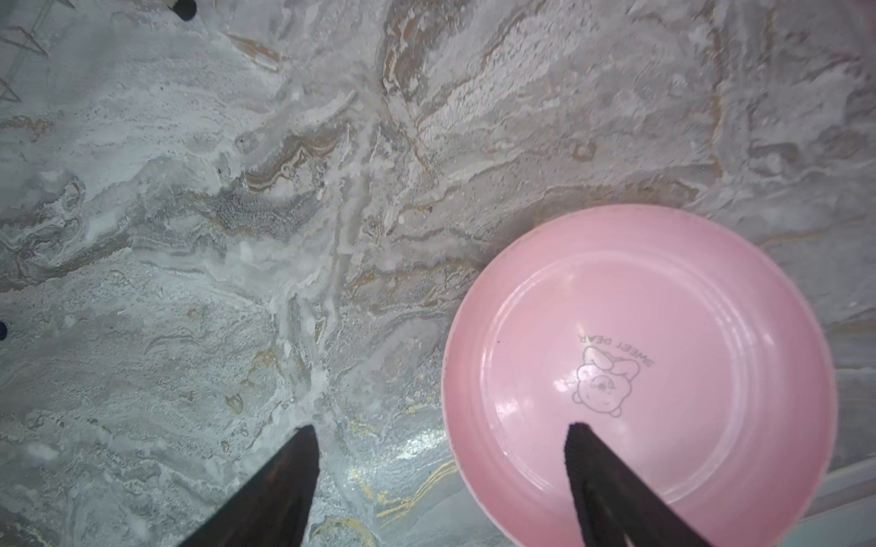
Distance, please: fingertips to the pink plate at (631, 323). 15.0 centimeters
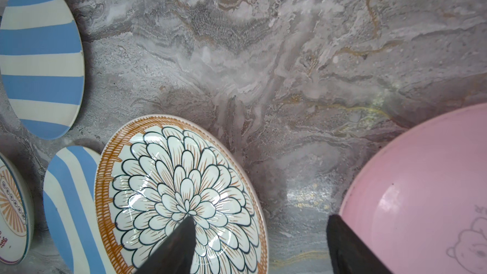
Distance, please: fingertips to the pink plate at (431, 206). 13.3 centimeters
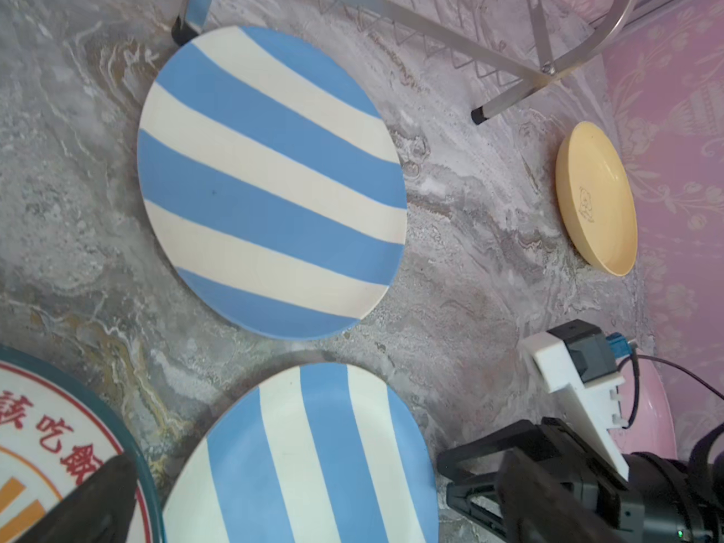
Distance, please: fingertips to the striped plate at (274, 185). 18.8 centimeters
